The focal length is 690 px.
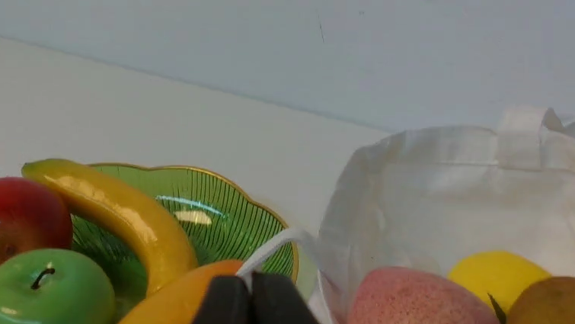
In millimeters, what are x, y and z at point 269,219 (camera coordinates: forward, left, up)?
(482, 13, -40)

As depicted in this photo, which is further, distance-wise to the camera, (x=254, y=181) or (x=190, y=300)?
(x=254, y=181)

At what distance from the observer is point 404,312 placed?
336 millimetres

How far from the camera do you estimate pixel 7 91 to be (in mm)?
780

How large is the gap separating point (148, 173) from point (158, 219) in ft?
0.252

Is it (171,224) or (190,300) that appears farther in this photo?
(171,224)

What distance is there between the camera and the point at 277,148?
0.632 meters

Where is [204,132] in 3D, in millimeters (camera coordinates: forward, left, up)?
(666, 81, 29)

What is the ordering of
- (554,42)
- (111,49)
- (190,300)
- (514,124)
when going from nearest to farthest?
(190,300) < (514,124) < (554,42) < (111,49)

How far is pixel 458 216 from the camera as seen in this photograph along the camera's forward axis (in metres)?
0.472

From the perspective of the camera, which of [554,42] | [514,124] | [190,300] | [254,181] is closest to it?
[190,300]

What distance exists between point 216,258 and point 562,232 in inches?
8.76

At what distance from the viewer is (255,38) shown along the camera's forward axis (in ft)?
2.222

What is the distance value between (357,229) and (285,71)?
0.917 ft

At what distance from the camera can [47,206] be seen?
0.451 metres

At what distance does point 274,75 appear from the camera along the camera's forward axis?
0.691 meters

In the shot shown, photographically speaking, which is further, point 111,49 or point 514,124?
point 111,49

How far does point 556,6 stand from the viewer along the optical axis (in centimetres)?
52.6

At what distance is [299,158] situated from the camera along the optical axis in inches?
24.17

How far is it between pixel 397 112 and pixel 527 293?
31.6 cm

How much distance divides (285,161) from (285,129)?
58 mm

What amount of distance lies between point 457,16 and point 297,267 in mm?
258

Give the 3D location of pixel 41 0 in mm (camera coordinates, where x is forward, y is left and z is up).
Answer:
(803, 294, 193)
